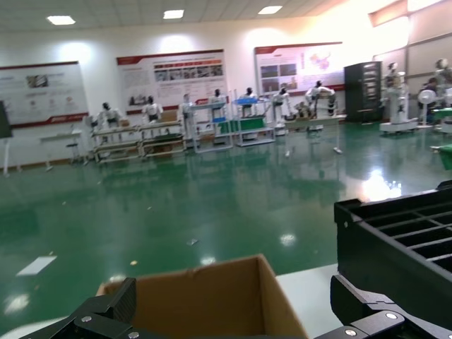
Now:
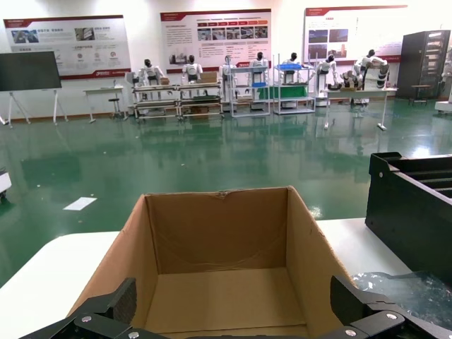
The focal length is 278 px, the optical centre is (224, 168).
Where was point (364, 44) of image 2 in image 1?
[311, 76]
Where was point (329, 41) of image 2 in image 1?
[280, 75]
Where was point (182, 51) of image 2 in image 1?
[141, 93]
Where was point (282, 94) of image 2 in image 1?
[243, 127]
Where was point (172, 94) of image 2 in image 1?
[134, 135]
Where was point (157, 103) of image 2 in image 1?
[118, 145]
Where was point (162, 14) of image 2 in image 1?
[118, 59]
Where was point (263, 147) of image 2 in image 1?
[230, 181]
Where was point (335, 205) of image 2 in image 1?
[306, 234]
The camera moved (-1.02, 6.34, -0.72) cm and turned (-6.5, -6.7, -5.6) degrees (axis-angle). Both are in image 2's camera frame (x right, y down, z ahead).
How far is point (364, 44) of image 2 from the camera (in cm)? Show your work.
Match in image 1: (311, 76)
Lens distortion: small
With the camera's turn undone = (311, 76) rotated by (6.5, 6.7, 5.6) degrees = (364, 46)
Shift in y = 46 - 44 = 2 px, too small to triangulate
Depth: about 684.6 cm
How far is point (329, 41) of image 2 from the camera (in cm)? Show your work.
Match in image 1: (280, 75)
Lens distortion: small
With the camera's turn undone = (280, 75) rotated by (6.5, 6.7, 5.6) degrees = (330, 43)
Shift in y = 43 - 41 = 2 px, too small to triangulate
Depth: about 672.0 cm
